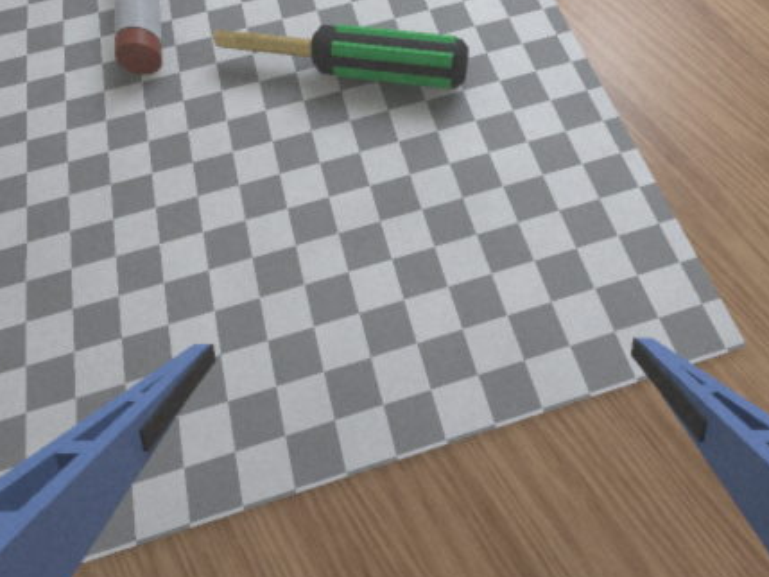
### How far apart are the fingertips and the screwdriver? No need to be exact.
13 cm

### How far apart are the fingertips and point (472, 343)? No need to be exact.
5 cm

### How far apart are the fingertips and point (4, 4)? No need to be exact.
27 cm

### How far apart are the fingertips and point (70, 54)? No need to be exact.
22 cm

